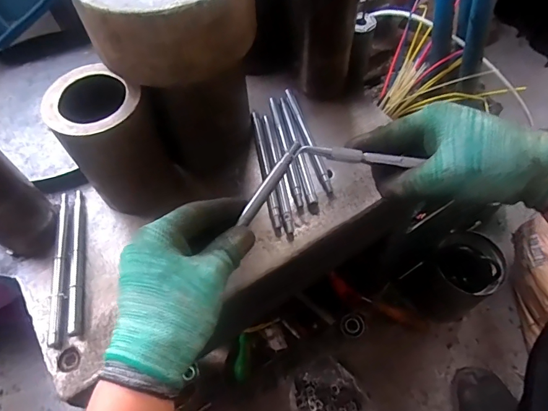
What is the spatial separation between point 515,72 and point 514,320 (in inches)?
29.41

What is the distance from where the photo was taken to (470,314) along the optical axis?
32.63 inches

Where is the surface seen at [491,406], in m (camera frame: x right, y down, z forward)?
(0.363, 0.335, 0.681)

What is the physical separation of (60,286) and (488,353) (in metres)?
0.765

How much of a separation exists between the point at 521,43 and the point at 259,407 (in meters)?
1.308

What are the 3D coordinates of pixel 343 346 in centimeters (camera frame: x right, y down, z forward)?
(13.5, 27.4, 79.0)

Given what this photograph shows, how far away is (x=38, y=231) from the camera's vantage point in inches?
16.84

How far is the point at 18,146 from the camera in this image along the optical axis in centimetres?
48.8

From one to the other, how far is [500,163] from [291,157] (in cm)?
15.7

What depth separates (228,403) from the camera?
74.3cm

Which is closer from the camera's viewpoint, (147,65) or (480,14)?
(147,65)

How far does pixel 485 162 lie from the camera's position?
301 mm

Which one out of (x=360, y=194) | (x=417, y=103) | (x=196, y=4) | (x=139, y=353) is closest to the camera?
(x=139, y=353)

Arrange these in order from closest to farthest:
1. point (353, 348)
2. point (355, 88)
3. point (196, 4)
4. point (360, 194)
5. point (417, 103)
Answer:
point (196, 4) → point (360, 194) → point (355, 88) → point (417, 103) → point (353, 348)

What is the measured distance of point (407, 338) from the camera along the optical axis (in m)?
0.803

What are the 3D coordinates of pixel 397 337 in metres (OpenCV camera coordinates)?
(0.242, 0.259, 0.802)

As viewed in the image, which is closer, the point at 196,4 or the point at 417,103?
the point at 196,4

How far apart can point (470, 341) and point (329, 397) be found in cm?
30.7

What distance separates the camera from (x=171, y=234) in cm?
29.7

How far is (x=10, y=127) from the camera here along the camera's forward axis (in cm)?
50.4

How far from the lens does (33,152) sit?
48.4cm

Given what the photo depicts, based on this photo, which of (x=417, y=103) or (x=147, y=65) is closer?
(x=147, y=65)

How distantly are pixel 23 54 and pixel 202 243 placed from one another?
1.521 ft
